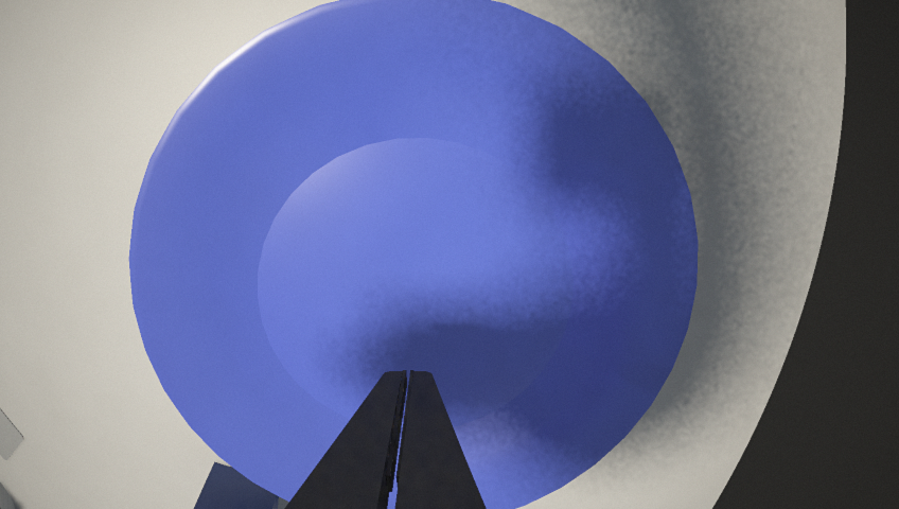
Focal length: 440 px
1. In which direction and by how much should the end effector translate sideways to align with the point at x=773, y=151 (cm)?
Should be 15.3 centimeters right.
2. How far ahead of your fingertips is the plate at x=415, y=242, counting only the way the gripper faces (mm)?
Roughly 43 millimeters ahead of the tips.
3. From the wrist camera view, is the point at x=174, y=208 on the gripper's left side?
yes
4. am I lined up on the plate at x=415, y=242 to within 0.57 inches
no
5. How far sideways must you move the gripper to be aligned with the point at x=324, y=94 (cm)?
Approximately 2.6 centimeters left.
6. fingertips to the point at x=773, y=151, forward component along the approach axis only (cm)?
About 6.2 centimeters, forward only.
